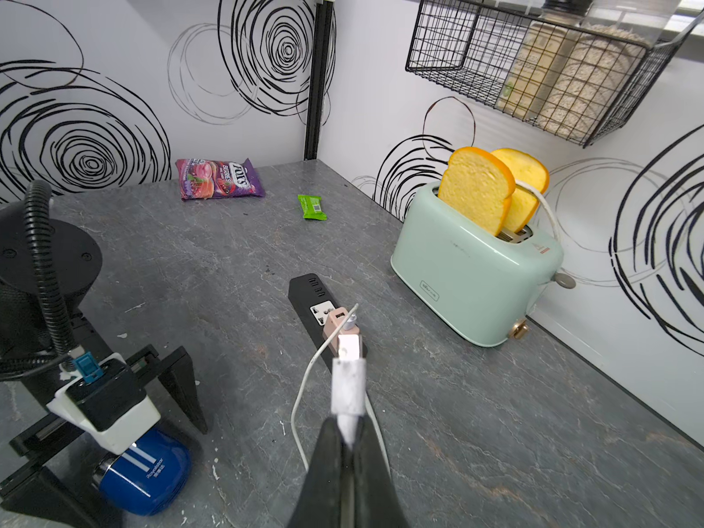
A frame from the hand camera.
Prompt: Please report the distance between the lens and point <155, 468>. In cm, please.
Response: 25.1

Prompt: More than 10 centimeters between the camera and point <13, 240>?
Response: Yep.

Prompt: So how far is point <674, 73> from point <183, 197> in cm?
Response: 78.0

Prompt: Tell me how far into the scene point <294, 234> sits, measured from the camera. In cm, please.
Response: 59.4

Prompt: Is point <183, 197> more in the foreground than point <674, 73>?
Response: Nope.

Prompt: Could you tell me how far apart point <155, 468> and point <13, 240> really are in cm?
Response: 19.6

Prompt: am i right that point <590, 236> is further from camera than point <692, 33>
Response: Yep.

